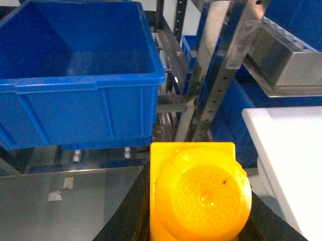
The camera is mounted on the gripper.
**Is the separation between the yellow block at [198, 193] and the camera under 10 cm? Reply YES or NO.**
YES

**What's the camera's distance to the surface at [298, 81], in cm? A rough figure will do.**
Maybe 42 cm.

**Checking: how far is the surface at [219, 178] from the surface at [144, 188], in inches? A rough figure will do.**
It's about 1 in.

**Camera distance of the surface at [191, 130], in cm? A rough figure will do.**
71 cm.

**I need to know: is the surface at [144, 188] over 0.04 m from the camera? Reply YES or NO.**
YES

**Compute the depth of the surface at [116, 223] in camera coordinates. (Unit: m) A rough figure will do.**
The camera is 0.06 m from the surface at [116, 223].

